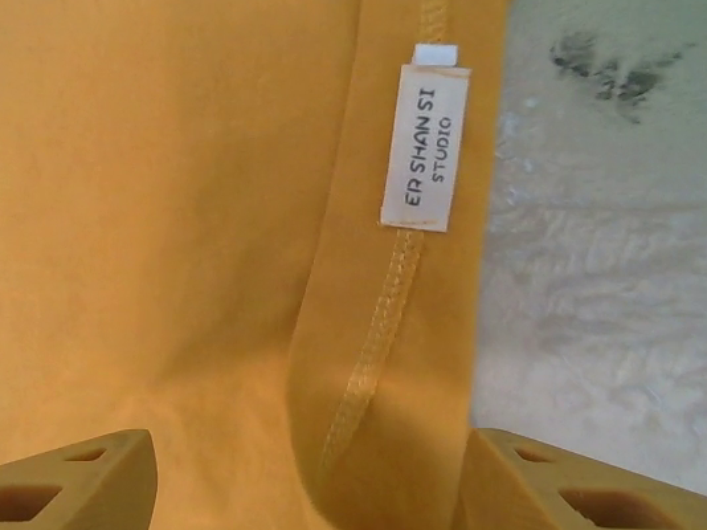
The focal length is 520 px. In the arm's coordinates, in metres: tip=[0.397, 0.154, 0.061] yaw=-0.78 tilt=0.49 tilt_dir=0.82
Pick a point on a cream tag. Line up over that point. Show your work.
Cream tag: pixel (425, 147)
Going straight down, the gripper lands at: (313, 400)
Gap right in the picture ~ 0.028 m
Gap up in the picture ~ 0.064 m
Picture right, in the arm's axes = (cos(yaw), sin(yaw)) = (cos(-0.78), sin(-0.78)) = (0.711, -0.703)
Picture up, in the arm's axes = (-sin(yaw), cos(yaw)) = (0.703, 0.711)
Move = gap right * picture right + gap up * picture up = 0.028 * (0.711, -0.703) + 0.064 * (0.703, 0.711) = (0.065, 0.026) m
New position = tip + move = (0.397, 0.154) + (0.065, 0.026) = (0.462, 0.180) m
Length of the move = sqrt(0.065**2 + 0.026**2) = 0.070 m
Lined up before moving (within 0.02 m)? 0.070 >= 0.02, so no
